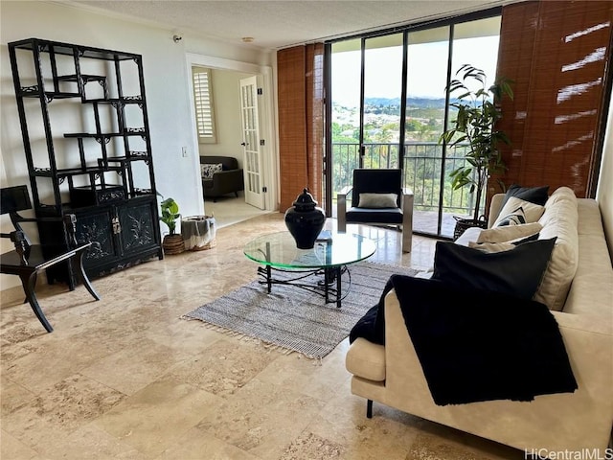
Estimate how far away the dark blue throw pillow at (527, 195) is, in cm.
296.4
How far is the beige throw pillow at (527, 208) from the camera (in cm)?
263.5
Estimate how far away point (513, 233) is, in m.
2.109
